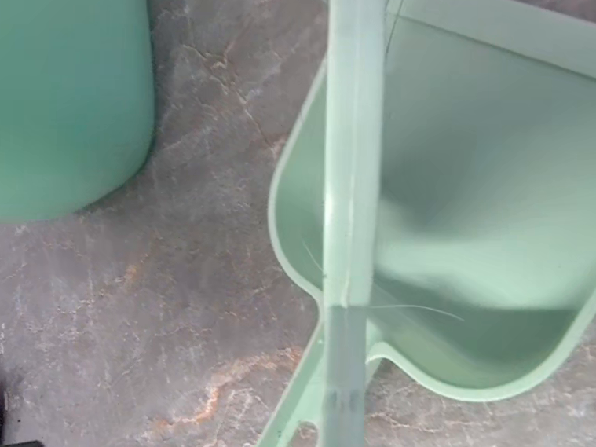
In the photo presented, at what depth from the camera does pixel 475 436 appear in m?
0.197

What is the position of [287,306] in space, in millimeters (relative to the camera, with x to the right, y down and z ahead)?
(-4, 40, 270)

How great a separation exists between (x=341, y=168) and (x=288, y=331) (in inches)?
7.47

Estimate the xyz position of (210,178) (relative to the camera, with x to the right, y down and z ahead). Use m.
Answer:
(-0.050, -0.024, 0.318)

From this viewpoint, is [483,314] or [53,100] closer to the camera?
[483,314]

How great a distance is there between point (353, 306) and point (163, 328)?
0.911 ft

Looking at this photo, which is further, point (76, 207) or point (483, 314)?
point (76, 207)

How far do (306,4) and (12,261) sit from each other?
1.350ft

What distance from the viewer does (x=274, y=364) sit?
27.5 centimetres

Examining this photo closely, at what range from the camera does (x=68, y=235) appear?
0.451 m

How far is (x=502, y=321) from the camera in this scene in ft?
0.614

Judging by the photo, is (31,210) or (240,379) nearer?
(240,379)

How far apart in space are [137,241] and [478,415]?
0.258 meters

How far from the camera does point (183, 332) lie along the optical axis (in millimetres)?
334

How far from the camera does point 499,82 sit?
0.194 metres

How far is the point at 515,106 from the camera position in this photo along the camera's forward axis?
0.189m

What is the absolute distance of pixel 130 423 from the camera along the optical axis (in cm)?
37.4
